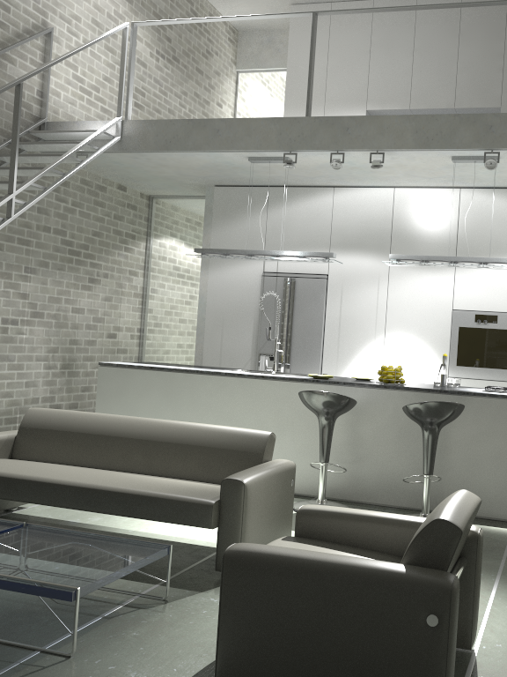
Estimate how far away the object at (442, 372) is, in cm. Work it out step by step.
Opposite edges: (443, 354), (443, 387)
Real span ~ 29.0 cm
Span in the image = 387 - 354 = 33 px
Focal length ~ 780 px
Depth = focal length * real span / span in the image = 780 * 29.0 / 33 = 685.5 cm
